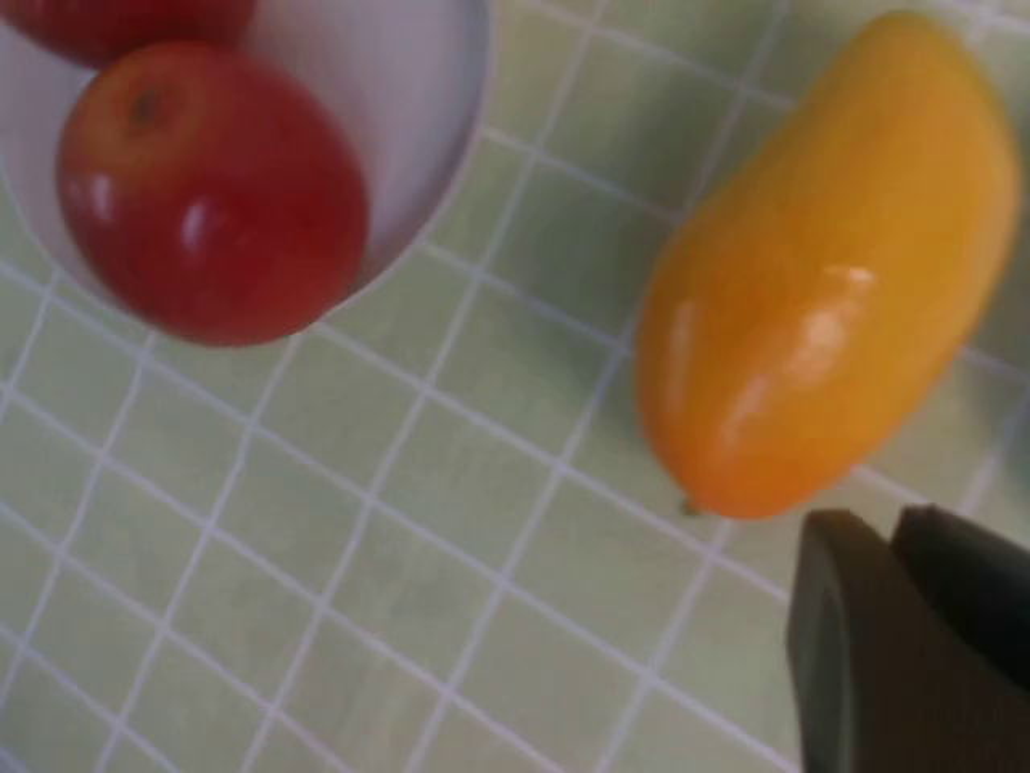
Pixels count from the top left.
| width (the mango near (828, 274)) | 0.063 m. |
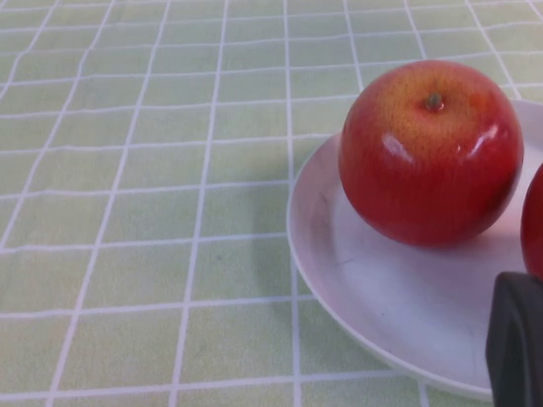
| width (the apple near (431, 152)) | 0.075 m. |
